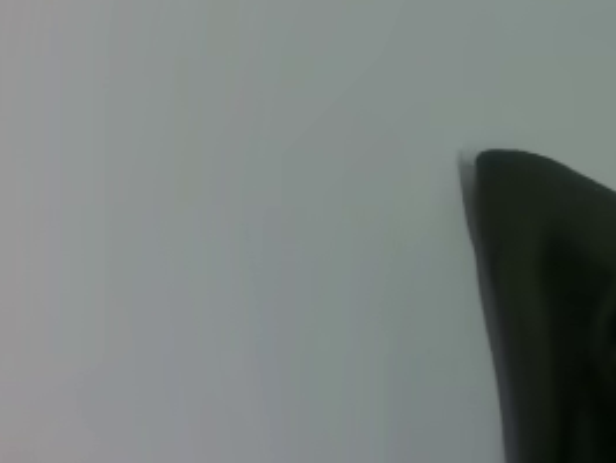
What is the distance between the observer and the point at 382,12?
11.17 inches

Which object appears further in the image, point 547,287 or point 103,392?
point 547,287

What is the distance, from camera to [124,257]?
0.220 m

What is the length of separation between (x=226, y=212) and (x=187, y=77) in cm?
2.8

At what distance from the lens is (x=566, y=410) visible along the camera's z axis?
244 millimetres

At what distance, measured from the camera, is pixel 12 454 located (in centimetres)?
19.4

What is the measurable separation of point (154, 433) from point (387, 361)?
4.6cm

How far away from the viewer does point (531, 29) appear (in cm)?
30.6

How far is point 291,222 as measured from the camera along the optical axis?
9.47 inches

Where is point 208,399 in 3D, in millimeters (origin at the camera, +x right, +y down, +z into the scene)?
(-15, 25, 214)

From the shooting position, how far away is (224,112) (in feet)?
0.809

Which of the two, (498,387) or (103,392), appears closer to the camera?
(103,392)

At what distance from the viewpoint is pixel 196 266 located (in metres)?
0.226

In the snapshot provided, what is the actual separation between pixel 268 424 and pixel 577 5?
0.148 m

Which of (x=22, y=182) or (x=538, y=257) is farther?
(x=538, y=257)

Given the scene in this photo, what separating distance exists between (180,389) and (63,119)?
49 mm

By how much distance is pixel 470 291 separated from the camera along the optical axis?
253 mm

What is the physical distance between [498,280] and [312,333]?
0.143ft

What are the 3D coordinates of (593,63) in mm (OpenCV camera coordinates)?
(64, -37, 311)

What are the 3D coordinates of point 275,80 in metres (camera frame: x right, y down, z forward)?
(-0.006, -0.028, 0.257)
